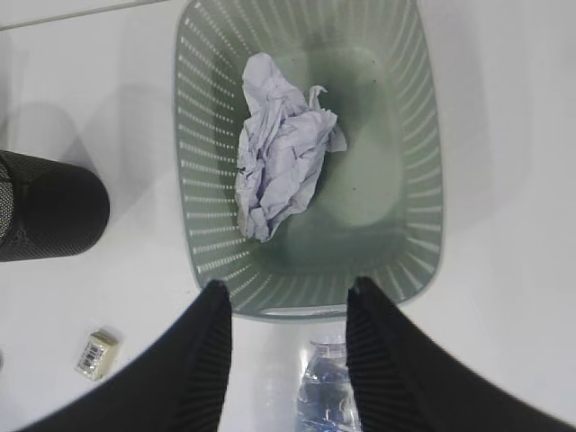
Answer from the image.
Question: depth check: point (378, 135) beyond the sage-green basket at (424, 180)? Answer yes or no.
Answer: yes

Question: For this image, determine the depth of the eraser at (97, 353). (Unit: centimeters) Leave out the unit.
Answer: 36.2

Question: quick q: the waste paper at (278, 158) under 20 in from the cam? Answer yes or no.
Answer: yes

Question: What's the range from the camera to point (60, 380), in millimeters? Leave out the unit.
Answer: 380

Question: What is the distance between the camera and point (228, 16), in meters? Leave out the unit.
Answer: 0.303

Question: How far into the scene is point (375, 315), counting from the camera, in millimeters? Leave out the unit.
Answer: 94

